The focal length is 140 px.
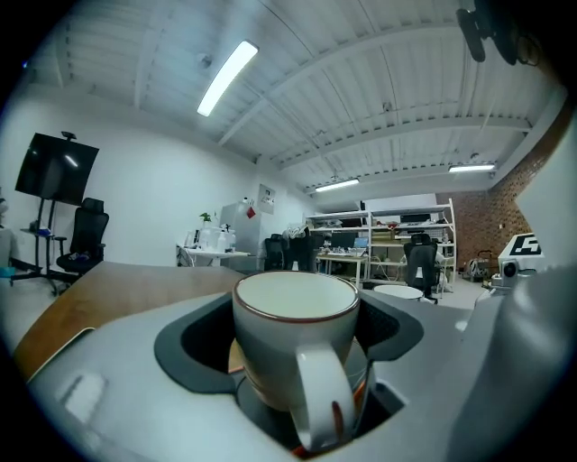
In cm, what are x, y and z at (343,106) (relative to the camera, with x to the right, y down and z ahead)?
(78.8, -182.2, 154.5)

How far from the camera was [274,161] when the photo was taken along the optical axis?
332.2cm

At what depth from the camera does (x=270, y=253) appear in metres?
2.691

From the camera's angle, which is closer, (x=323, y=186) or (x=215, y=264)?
(x=215, y=264)

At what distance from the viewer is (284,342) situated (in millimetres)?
60

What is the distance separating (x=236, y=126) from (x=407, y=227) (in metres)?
4.030

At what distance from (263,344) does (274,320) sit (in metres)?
0.021

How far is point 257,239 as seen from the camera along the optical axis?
2341 millimetres

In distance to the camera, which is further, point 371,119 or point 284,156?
point 284,156

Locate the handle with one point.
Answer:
[311,397]

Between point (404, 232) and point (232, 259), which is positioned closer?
point (232, 259)

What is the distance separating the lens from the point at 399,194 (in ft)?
10.302

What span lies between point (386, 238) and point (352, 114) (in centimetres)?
258.3

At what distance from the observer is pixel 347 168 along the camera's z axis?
3.205m

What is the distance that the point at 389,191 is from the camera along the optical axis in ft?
10.885

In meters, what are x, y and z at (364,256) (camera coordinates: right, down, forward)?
(1.577, 0.600, 2.642)

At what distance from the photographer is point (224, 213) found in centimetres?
227.4

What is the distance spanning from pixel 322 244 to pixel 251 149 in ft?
9.236
